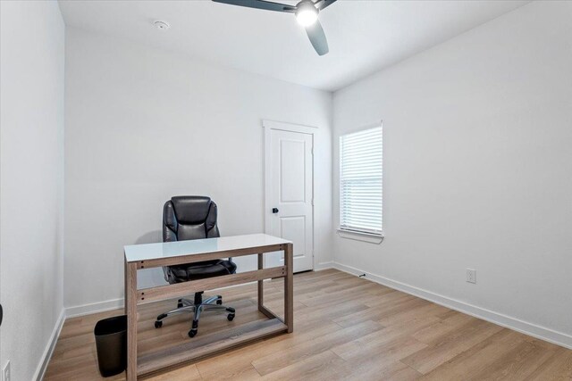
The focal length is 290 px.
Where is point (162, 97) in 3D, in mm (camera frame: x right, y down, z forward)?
(-1368, -1027, 3158)

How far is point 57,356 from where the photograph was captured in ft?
6.82

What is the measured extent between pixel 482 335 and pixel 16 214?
330 centimetres

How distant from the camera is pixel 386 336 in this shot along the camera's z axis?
2.33 metres

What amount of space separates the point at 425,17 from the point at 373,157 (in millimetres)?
1690

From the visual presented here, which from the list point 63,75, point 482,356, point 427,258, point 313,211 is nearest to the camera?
point 482,356

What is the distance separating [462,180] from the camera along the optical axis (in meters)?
2.85

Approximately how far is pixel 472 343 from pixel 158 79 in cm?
385

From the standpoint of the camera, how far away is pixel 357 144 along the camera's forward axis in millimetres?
4090

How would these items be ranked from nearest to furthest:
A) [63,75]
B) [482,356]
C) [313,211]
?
[482,356], [63,75], [313,211]

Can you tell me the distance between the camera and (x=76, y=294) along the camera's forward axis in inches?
108

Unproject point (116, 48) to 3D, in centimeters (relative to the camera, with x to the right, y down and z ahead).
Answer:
(-174, -146, 293)

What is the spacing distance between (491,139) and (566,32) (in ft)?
2.97

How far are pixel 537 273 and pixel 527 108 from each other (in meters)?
1.37

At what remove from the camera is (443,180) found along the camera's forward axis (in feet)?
9.89

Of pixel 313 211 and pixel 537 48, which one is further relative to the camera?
pixel 313 211

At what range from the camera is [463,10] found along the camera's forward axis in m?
2.48

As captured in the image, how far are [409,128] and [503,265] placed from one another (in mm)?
1679

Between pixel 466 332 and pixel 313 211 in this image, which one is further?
pixel 313 211

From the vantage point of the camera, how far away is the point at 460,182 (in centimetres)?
286

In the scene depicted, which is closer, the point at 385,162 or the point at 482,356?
the point at 482,356

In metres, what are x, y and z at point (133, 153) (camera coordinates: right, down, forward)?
(-1.61, -0.39, 3.02)

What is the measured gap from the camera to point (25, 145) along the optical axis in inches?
62.1
